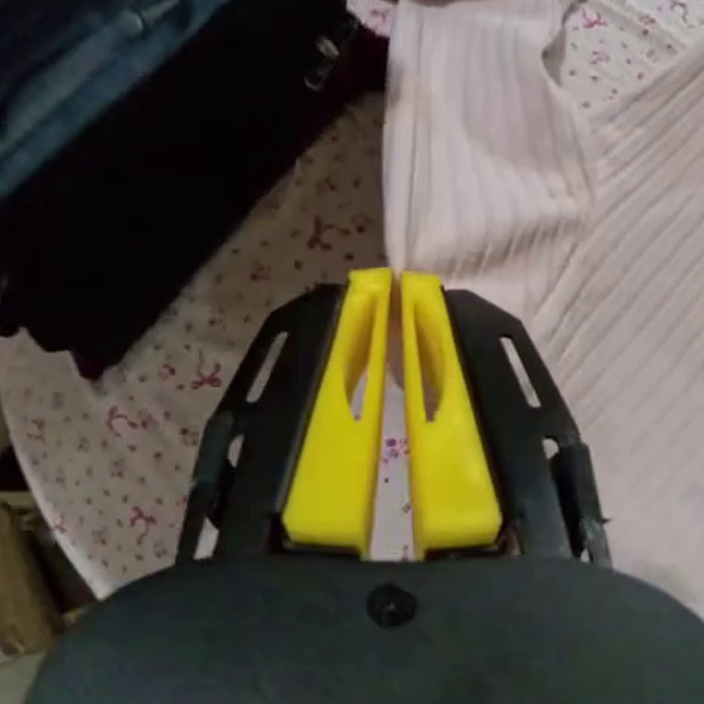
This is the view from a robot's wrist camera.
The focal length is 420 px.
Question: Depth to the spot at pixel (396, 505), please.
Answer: 26.1 centimeters from the camera.

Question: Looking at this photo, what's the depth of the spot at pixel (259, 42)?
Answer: It's 21.8 centimeters away.

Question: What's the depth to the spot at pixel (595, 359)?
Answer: Around 23.3 centimeters.

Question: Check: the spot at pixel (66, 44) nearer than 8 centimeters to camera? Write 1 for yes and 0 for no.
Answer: 0

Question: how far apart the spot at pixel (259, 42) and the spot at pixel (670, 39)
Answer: They're about 36.5 centimeters apart.

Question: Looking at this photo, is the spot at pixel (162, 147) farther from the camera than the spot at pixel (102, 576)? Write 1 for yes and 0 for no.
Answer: 0

